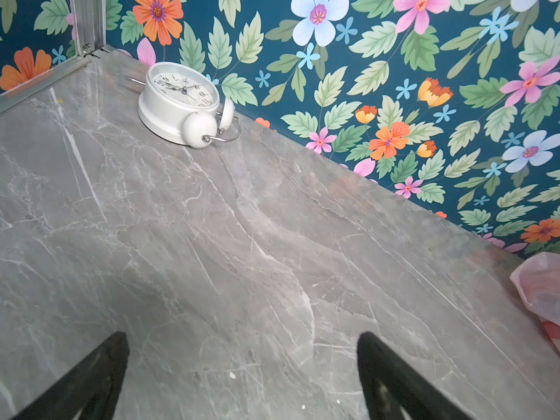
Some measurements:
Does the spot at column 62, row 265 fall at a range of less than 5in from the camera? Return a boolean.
false
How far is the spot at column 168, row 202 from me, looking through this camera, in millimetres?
254mm
